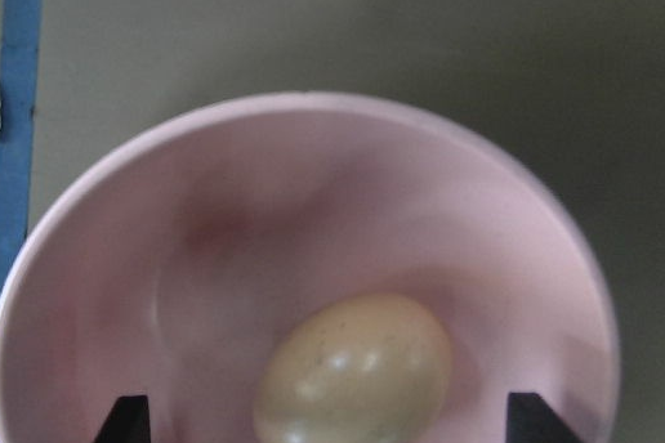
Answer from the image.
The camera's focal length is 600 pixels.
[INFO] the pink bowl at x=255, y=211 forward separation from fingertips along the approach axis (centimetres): 0.6
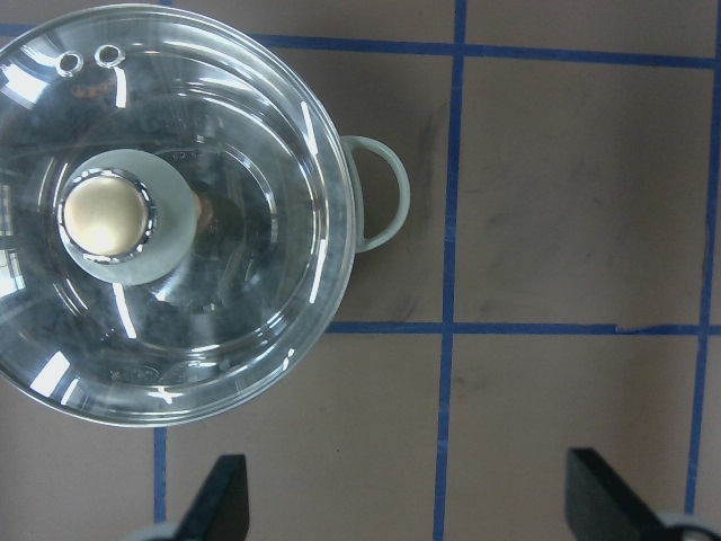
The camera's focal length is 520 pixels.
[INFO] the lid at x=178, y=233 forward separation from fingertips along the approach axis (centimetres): 11.1
